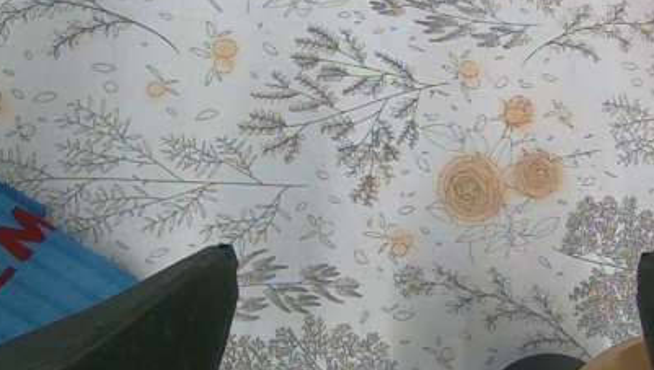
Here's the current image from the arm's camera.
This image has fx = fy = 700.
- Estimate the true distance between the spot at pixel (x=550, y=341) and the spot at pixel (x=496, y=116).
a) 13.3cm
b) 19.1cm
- a) 13.3cm
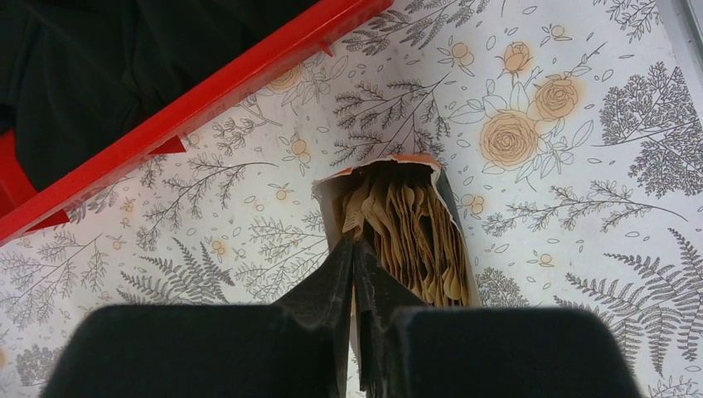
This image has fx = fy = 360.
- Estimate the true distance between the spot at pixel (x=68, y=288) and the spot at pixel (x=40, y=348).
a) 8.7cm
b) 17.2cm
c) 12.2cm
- a) 8.7cm
